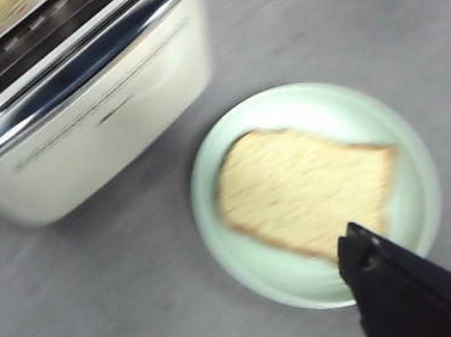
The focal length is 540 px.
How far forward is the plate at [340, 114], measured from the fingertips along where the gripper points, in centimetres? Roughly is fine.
Around 36 centimetres
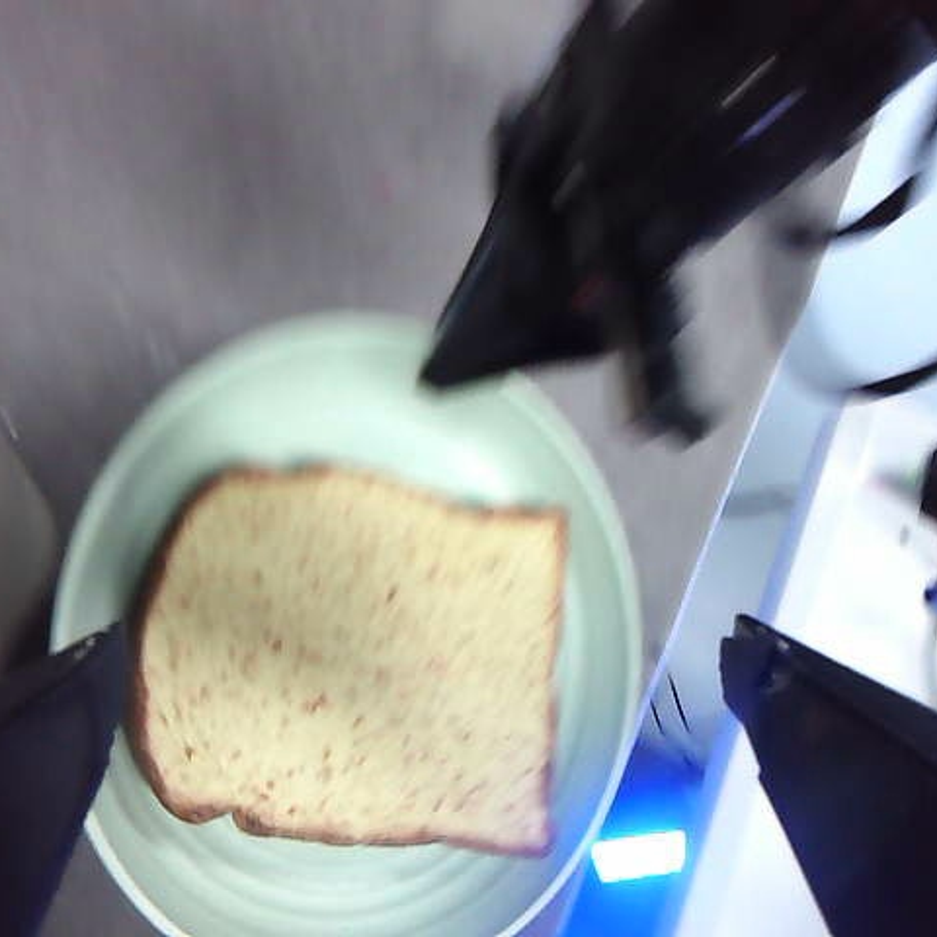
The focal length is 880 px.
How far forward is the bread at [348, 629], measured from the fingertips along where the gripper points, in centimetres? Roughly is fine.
Around 13 centimetres
